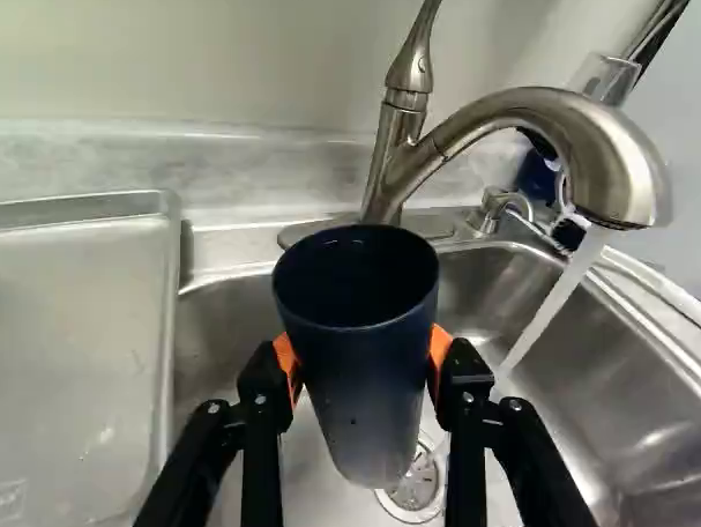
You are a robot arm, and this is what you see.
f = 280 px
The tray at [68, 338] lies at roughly 0.219 m from the camera.
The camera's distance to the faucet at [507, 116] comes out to 0.188 m.
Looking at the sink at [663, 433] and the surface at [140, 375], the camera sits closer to the surface at [140, 375].
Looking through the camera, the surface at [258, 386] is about 0.119 m away.
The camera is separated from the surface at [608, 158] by 0.145 m.
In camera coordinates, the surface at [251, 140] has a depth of 0.338 m.
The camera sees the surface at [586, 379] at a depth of 0.384 m.
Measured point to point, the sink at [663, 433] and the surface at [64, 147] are 0.739 m apart.
